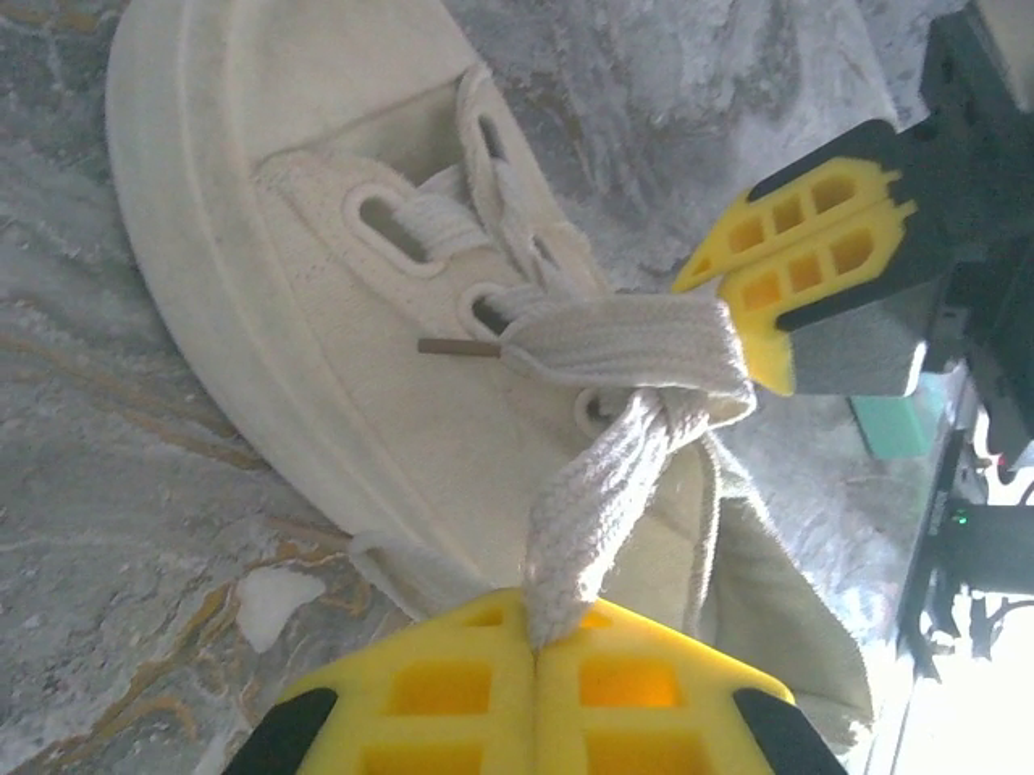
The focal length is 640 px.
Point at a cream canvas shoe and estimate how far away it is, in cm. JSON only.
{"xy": [340, 205], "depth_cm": 12.5}
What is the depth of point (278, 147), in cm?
12.1
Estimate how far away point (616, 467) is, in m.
0.083
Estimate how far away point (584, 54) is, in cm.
26.1
